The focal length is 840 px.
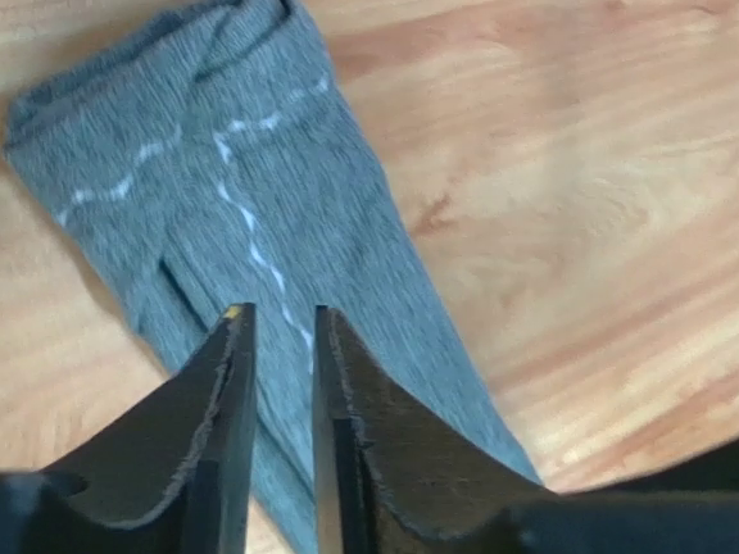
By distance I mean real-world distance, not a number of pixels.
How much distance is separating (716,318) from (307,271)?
9.30 inches

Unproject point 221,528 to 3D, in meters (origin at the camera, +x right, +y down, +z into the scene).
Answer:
(-0.014, 0.024, 0.080)

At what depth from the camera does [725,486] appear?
8.59 inches

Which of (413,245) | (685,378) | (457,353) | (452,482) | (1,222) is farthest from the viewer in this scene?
(685,378)

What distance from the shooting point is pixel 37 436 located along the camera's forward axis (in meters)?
0.242

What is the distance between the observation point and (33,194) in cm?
21.0

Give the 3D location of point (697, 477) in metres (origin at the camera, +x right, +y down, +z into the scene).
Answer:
(0.083, 0.051, 0.224)

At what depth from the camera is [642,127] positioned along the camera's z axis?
34.9cm

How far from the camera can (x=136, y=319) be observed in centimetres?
23.8

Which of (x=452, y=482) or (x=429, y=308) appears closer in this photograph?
(x=452, y=482)

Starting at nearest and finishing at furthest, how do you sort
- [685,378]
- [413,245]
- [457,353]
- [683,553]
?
[683,553] → [413,245] → [457,353] → [685,378]

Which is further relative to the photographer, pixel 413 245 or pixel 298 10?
pixel 413 245

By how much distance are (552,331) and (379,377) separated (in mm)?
250

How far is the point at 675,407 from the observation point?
411mm

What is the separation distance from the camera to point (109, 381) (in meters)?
0.250

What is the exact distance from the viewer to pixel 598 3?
318 millimetres

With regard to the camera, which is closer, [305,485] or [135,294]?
[135,294]

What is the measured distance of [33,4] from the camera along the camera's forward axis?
0.208m

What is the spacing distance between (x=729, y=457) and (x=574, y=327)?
13.9 centimetres

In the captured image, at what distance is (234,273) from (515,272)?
12.7 centimetres

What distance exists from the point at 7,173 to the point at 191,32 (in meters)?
0.063

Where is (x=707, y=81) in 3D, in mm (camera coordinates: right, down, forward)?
(142, -84, 364)

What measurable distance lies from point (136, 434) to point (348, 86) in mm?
196
